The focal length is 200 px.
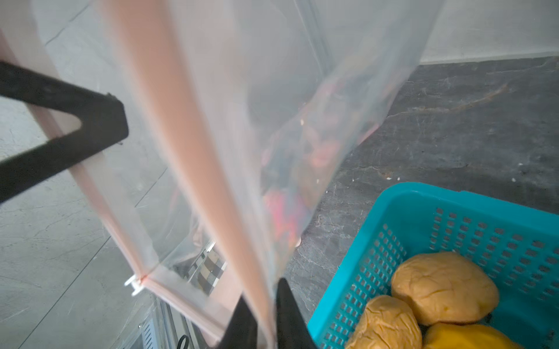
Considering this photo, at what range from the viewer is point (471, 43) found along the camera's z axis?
1.225ft

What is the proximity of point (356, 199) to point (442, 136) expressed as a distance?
17.1cm

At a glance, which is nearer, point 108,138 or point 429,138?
point 108,138

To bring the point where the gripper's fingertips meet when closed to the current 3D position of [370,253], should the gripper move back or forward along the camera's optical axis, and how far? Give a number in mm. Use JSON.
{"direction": "forward", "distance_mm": 122}

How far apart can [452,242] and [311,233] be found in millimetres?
197

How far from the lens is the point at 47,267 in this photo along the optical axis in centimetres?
38.6

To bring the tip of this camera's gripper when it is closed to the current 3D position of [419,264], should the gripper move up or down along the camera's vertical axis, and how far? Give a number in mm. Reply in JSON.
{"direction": "down", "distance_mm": 45}

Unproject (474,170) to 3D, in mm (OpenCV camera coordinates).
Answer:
(296, -6, 282)

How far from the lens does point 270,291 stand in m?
0.080

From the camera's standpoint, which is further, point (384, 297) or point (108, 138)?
point (384, 297)

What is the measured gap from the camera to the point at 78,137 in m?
0.075

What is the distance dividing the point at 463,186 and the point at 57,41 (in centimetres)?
64.5

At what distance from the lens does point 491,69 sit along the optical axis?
34.2 cm

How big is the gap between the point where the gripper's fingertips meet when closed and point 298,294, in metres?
0.267

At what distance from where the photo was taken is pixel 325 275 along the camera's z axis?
0.315m

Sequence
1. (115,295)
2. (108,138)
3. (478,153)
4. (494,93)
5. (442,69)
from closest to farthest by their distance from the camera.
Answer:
(108,138) → (478,153) → (494,93) → (442,69) → (115,295)

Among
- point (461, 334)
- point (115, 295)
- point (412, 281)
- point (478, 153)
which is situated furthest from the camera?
point (115, 295)

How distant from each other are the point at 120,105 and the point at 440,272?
11.99 inches

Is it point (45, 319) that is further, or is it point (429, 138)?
point (45, 319)

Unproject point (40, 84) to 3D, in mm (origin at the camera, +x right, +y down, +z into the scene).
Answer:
(-78, -29, 66)

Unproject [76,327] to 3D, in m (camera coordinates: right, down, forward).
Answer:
(-0.441, 0.327, 0.446)

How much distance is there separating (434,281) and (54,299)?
67.0 centimetres

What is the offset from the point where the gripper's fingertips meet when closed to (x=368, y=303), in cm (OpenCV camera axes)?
(10.8, 8.2, 12.0)

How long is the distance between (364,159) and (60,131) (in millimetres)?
412

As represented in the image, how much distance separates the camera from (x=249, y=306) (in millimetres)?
67

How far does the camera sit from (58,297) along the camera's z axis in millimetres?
410

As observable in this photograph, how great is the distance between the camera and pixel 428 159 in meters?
0.323
